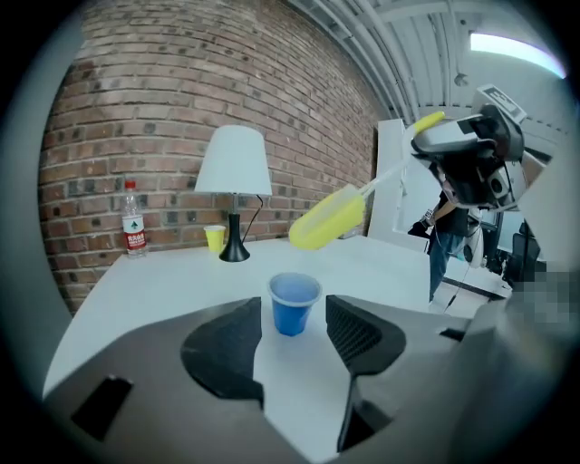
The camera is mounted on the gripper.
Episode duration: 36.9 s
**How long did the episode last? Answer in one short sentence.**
The episode lasted 36.9 seconds.

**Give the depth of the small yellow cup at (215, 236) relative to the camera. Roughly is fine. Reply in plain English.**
Somewhere near 417 mm.

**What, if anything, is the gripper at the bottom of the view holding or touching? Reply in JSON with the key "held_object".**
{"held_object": "blue cup"}

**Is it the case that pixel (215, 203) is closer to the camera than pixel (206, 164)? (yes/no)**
no

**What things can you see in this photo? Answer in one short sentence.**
I can see a lamp, a bottle, two cups, a yellow-headed tool, robot grippers, a white table, a brick wall and a person in the background.

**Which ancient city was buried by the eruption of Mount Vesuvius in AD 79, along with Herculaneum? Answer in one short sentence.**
Pompeii was buried by the eruption.

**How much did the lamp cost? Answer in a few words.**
Can't tell from the photo.

